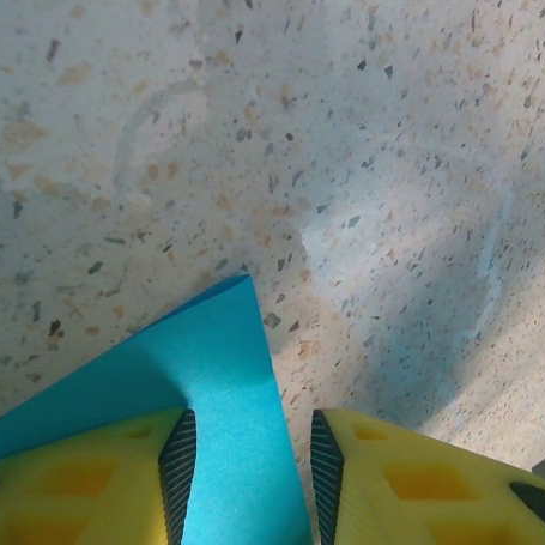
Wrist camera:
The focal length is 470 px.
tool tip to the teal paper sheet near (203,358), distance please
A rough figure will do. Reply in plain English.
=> I estimate 18 millimetres.
